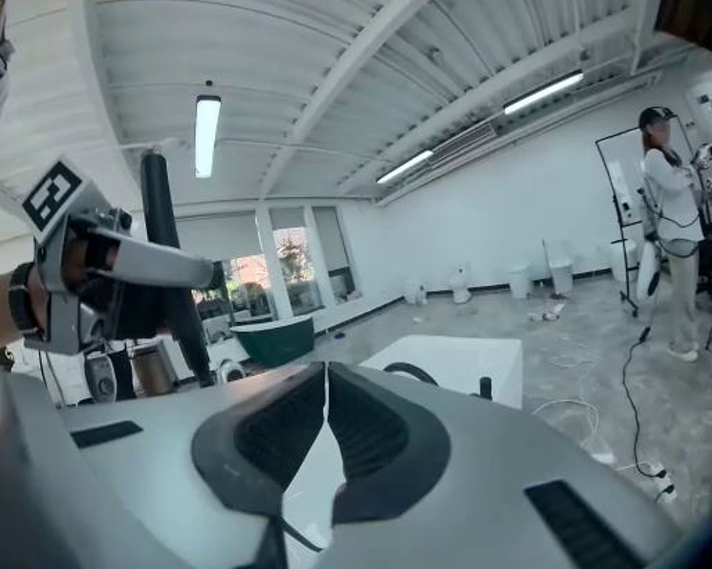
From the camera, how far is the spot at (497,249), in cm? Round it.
360 centimeters

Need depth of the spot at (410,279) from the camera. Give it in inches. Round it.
190 inches

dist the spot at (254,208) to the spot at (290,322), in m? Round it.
2.16 meters

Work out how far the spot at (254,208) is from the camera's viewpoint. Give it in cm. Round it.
336 centimeters

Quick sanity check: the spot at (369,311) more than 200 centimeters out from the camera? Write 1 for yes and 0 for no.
1

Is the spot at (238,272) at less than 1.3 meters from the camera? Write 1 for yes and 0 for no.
0

